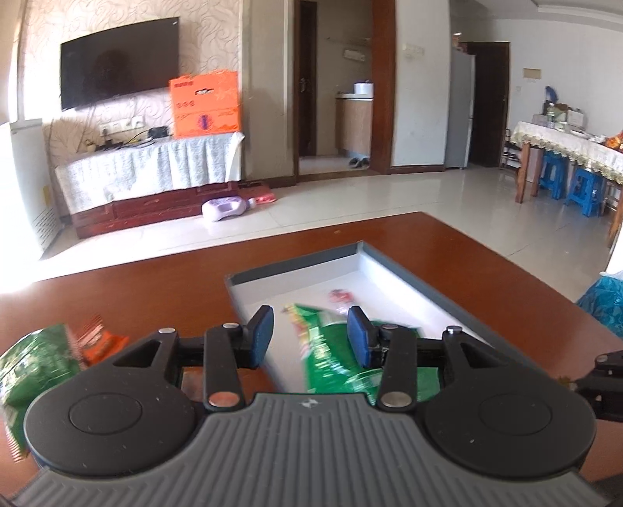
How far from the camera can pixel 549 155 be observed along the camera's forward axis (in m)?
2.562

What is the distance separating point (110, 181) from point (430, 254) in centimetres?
180.7

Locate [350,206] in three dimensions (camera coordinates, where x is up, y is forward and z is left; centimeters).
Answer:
(24.7, 196.2, -26.8)

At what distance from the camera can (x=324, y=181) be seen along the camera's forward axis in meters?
2.534

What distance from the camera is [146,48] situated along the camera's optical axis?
4.747ft

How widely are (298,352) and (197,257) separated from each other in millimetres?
233

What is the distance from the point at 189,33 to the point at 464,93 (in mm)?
3091

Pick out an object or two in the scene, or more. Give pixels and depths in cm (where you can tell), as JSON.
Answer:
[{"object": "brown wooden table", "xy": [136, 288], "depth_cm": 32.9}, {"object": "shallow white tray", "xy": [389, 279], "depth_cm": 32.7}, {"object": "blurred green snack bag", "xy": [331, 350]}, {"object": "clear pink-printed packet", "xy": [340, 298]}, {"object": "orange packet", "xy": [99, 343], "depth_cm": 21.2}]

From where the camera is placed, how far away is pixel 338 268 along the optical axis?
352 millimetres

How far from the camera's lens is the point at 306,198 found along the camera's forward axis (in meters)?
2.116

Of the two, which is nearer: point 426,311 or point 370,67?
point 426,311

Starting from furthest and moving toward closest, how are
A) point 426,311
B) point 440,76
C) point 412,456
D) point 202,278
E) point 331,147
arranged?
point 331,147 → point 440,76 → point 202,278 → point 426,311 → point 412,456

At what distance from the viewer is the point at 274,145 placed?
7.296 ft

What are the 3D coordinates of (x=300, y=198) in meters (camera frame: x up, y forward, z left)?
(0.325, 2.115, 0.078)

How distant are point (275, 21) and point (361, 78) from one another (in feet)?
6.954

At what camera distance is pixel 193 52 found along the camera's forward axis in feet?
5.491

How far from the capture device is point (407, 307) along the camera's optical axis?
305 millimetres

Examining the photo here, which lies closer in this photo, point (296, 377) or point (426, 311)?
point (296, 377)
